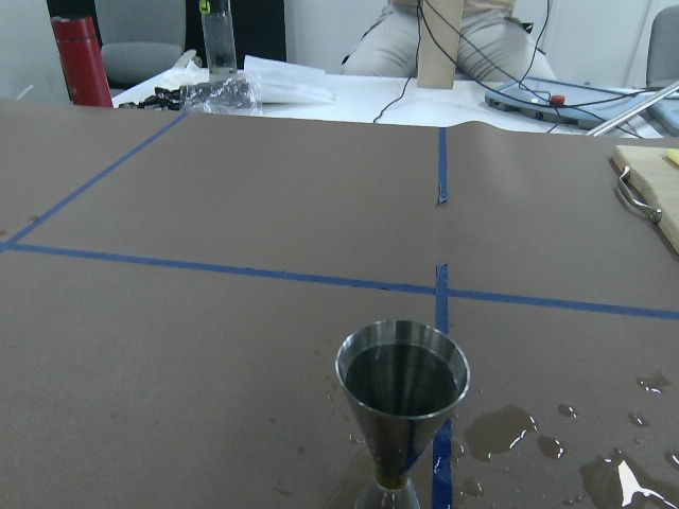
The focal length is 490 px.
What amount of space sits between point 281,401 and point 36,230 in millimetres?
336

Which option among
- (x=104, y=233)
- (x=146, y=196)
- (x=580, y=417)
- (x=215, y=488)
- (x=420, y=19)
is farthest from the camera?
(x=420, y=19)

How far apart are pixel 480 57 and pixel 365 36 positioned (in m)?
0.354

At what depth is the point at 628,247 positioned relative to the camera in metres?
0.457

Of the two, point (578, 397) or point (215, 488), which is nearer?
point (215, 488)

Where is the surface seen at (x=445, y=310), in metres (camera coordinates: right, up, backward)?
(0.081, -0.041, -0.383)

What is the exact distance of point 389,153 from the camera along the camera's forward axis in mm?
646

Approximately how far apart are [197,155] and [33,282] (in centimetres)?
28.3

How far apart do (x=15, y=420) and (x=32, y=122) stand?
61.0 cm

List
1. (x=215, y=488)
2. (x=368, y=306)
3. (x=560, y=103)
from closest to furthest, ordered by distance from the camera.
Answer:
(x=215, y=488) → (x=368, y=306) → (x=560, y=103)

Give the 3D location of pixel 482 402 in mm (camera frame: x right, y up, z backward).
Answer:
(89, -91, -308)

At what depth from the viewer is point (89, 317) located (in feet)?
1.235

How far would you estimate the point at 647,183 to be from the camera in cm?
53.3

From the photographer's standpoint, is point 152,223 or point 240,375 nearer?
point 240,375

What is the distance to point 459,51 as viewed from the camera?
1.540 m

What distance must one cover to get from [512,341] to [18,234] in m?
0.460

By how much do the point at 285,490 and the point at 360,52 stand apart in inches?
55.27

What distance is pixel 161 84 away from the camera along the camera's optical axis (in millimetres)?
1233

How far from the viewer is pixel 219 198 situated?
0.540m

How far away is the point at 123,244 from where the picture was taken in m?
0.462

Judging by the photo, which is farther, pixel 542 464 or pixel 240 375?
pixel 240 375

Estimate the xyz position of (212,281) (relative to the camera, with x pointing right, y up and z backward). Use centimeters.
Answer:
(-10.7, -2.0, -41.5)

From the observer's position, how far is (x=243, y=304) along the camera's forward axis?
388 mm
